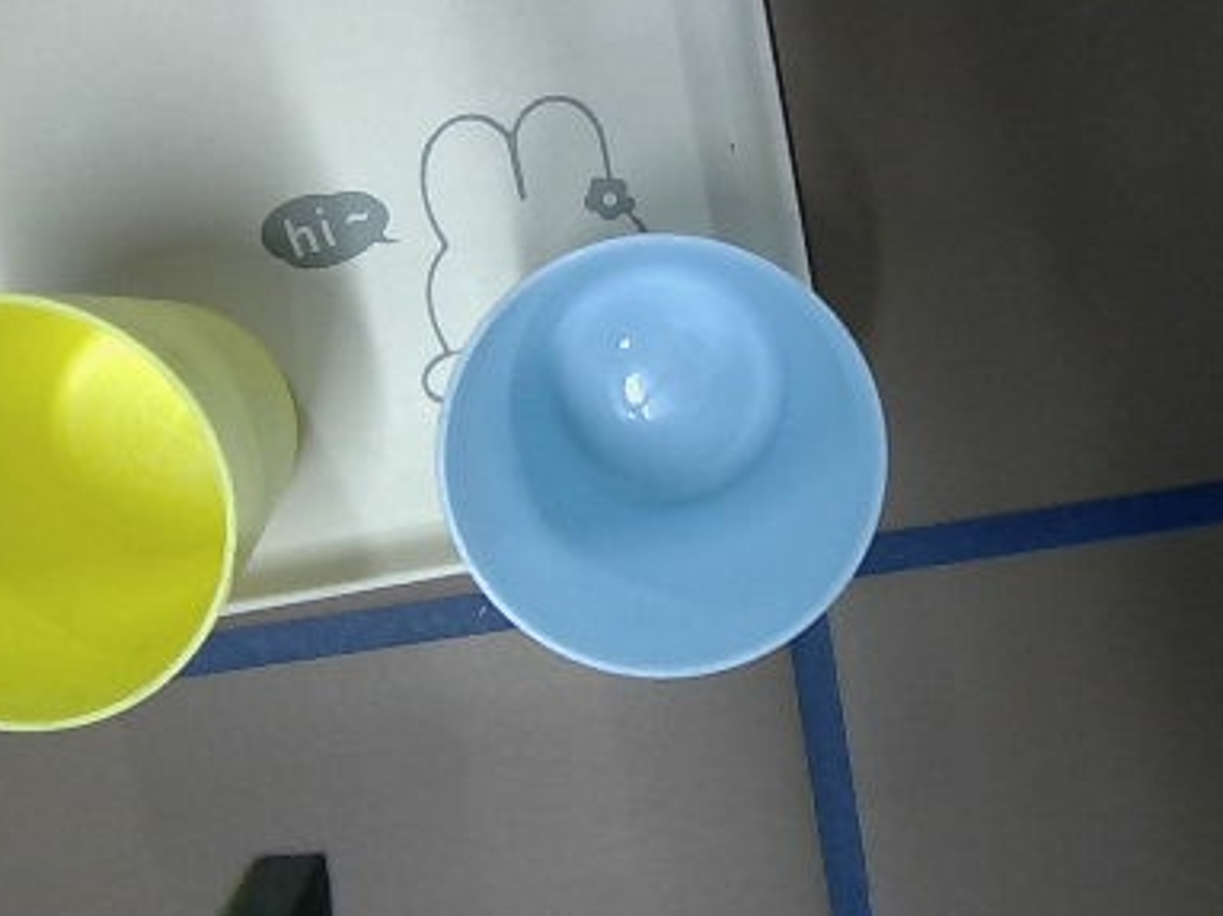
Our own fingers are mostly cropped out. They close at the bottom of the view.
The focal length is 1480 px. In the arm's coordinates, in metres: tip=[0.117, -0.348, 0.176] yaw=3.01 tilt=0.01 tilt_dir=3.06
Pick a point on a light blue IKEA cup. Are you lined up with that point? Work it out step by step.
Light blue IKEA cup: pixel (662, 429)
Spot straight below the gripper: (750, 612)
Offset right in the picture ≈ -0.016 m
Offset up in the picture ≈ 0.021 m
Picture right, in the arm's axes = (cos(yaw), sin(yaw)) = (cos(3.01), sin(3.01)) = (-0.991, 0.131)
Picture up, in the arm's axes = (-sin(yaw), cos(yaw)) = (-0.131, -0.991)
Move = offset right × picture right + offset up × picture up = -0.016 × (-0.991, 0.131) + 0.021 × (-0.131, -0.991) = (0.013, -0.023) m
New position = tip + move = (0.117, -0.348) + (0.013, -0.023) = (0.130, -0.371) m
Distance to move = √(0.013² + (-0.023)²) = 0.026 m
Lined up (within 0.02 m)? 0.026 ≥ 0.02, so no
